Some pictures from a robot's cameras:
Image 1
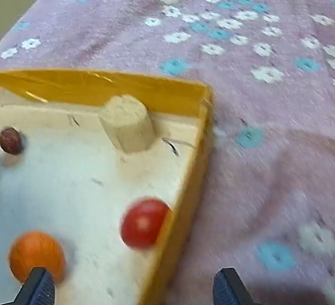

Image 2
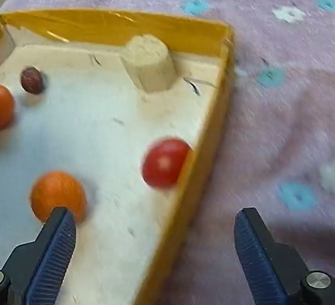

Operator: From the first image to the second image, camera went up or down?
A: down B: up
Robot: A
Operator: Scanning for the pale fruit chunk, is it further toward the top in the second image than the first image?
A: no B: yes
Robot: B
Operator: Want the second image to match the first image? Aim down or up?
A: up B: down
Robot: A
